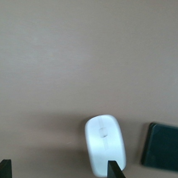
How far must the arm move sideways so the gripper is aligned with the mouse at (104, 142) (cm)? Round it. 7 centimetres right, more or less.
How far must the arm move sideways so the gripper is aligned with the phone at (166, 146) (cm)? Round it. 18 centimetres right, more or less.
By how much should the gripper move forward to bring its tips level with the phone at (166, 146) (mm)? Estimated 125 millimetres.
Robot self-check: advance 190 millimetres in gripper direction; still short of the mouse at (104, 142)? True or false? false
